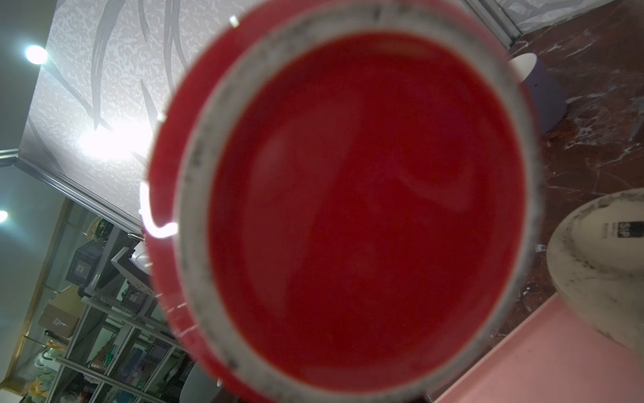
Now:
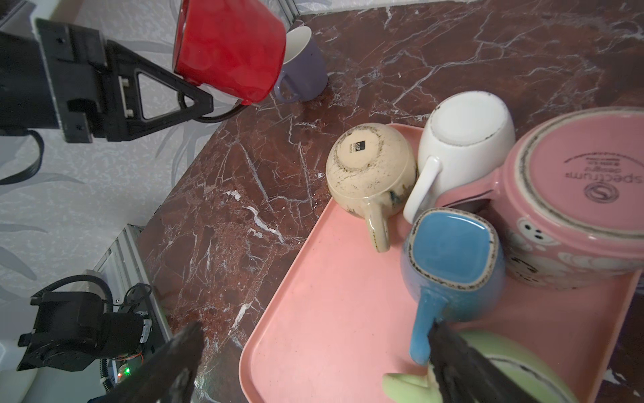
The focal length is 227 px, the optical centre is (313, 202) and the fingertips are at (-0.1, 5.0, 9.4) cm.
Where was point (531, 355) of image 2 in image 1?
out of view
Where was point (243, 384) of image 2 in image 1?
out of view
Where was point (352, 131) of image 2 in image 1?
[610, 200]
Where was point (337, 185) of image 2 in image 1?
[568, 284]
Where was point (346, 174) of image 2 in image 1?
[592, 273]
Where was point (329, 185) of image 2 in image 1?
[552, 276]
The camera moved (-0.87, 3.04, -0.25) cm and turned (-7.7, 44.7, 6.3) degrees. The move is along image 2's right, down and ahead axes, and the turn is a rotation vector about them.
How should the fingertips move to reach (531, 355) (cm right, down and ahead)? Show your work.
Match in image 1: out of view, so can't triangulate
Estimated depth ≈ 12.9 cm
Right of the camera ≈ 12.5 cm
Down from the camera ≈ 8.1 cm
Offset = (right, down, depth) − fingertips = (12.5, 8.1, 12.9) − (-0.1, 5.0, 9.4) = (12.6, 3.1, 3.5) cm
Would closing now pinch that exact spot? no
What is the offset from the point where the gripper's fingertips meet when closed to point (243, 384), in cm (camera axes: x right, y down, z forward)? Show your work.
Match in image 1: out of view, so can't triangulate
Estimated depth ≈ 27.8 cm
Right of the camera ≈ -8.6 cm
Down from the camera ≈ 20.8 cm
Offset = (right, down, depth) − fingertips = (-8.6, 20.8, 27.8) − (-0.1, 5.0, 9.4) = (-8.5, 15.8, 18.4) cm
Would closing now pinch that exact spot? no
